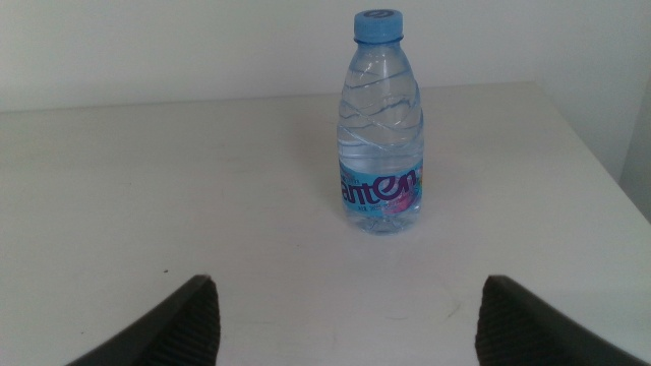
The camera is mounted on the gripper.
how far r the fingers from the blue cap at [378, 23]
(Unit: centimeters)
21.0
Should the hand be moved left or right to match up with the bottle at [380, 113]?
right
